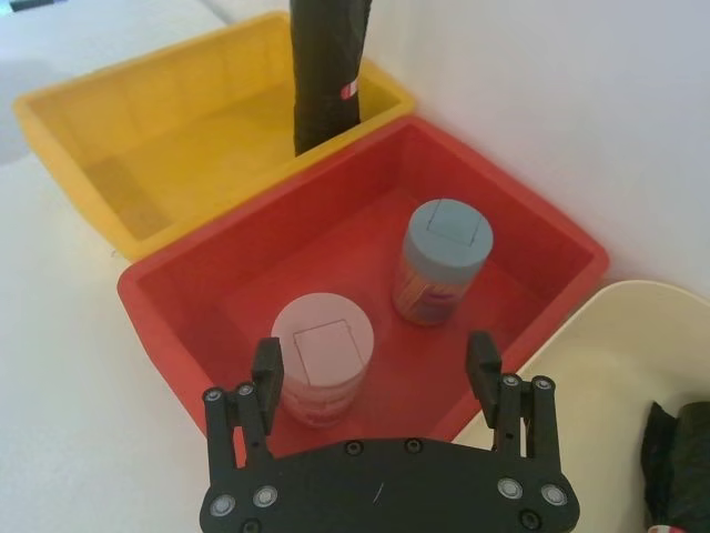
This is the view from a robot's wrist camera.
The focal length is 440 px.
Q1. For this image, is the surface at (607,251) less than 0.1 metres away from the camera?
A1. no

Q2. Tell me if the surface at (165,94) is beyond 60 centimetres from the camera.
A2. no

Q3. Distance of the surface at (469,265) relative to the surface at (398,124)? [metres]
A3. 0.138

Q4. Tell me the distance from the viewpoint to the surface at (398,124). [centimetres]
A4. 32.4

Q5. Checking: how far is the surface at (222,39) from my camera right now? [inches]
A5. 14.8

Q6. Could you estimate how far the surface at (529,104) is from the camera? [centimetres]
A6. 28.6

